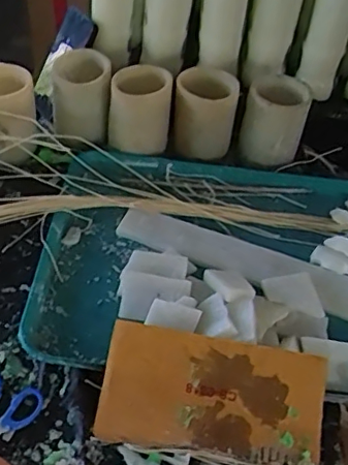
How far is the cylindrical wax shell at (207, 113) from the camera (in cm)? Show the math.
Edges: (206, 67), (206, 160)
True size ≈ 13.6 cm
Size in pixels = 160 - 67 = 93 px
Focal length ≈ 580 px
Distance = focal length * true size / size in pixels = 580 * 13.6 / 93 = 84.8 cm
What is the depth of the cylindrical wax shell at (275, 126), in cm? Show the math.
Edges: (285, 74), (261, 166)
True size ≈ 13.6 cm
Size in pixels = sqrt((285 - 261)^2 + (166 - 74)^2) = 95 px
Distance = focal length * true size / size in pixels = 580 * 13.6 / 95 = 83.0 cm
